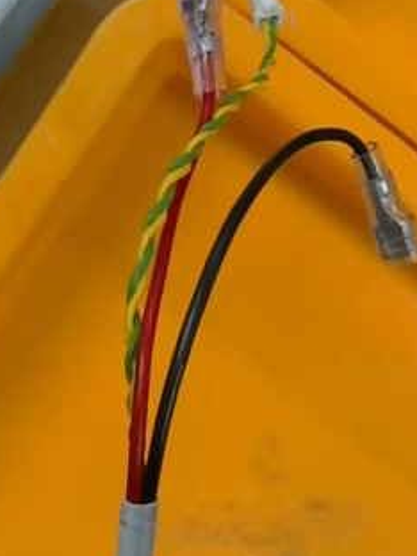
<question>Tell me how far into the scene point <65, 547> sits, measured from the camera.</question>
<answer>Roughly 31.1 centimeters.</answer>
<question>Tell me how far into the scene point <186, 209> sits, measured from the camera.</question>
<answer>Roughly 28.2 centimeters.</answer>
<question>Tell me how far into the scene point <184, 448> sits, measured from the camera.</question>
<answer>Roughly 30.3 centimeters.</answer>
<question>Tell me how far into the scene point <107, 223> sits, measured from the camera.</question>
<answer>Roughly 28.2 centimeters.</answer>
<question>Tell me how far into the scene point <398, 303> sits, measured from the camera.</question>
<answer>Roughly 29.3 centimeters.</answer>
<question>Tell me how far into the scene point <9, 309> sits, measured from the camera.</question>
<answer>Roughly 28.7 centimeters.</answer>
